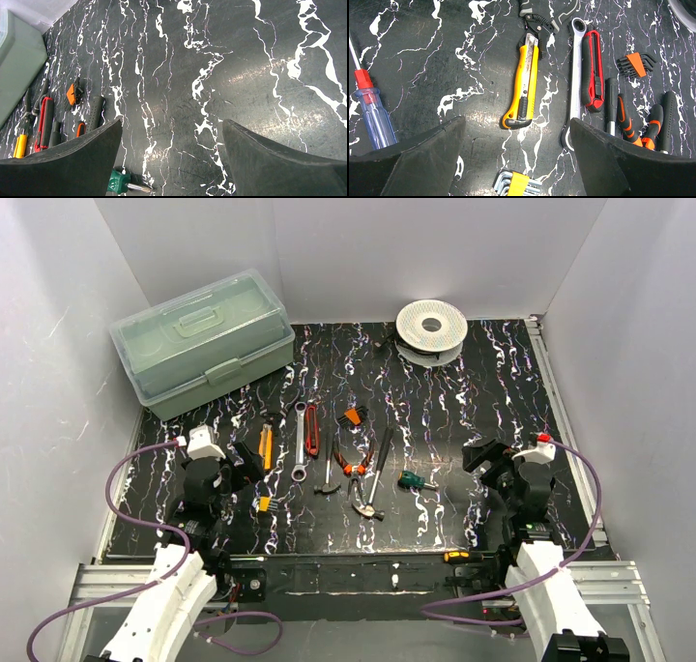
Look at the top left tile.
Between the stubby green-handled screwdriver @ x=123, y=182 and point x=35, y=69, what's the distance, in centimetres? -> About 51.7 cm, straight-line.
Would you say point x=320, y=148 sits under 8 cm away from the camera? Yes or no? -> No.
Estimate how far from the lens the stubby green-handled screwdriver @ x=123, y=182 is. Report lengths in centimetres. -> Depth: 23.2 cm.
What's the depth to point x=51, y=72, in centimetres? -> Looks like 50.7 cm.
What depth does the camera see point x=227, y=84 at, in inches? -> I'd estimate 8.3 in.
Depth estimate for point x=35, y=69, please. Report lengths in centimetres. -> Looks like 54.2 cm.
